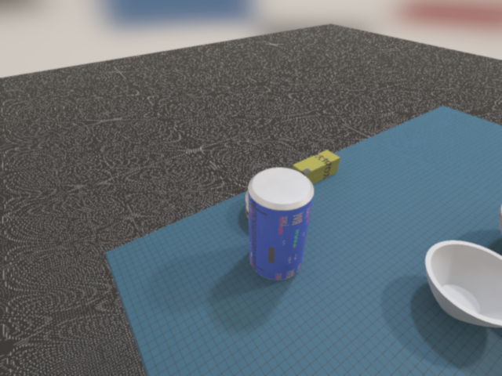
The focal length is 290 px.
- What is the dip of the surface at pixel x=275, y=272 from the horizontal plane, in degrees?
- roughly 90°
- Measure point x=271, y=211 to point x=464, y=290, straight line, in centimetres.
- roughly 24.8 centimeters
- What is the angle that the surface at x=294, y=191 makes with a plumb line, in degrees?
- roughly 90°
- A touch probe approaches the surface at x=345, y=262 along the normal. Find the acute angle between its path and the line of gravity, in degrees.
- roughly 0°
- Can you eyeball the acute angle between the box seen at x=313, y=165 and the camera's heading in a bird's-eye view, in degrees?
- roughly 56°
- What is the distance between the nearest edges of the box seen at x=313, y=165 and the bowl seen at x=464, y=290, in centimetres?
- roughly 19.7 centimeters
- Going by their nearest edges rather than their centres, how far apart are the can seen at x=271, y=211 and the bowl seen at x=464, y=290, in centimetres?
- roughly 12.5 centimeters
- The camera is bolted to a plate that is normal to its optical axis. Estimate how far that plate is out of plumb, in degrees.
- roughly 39°
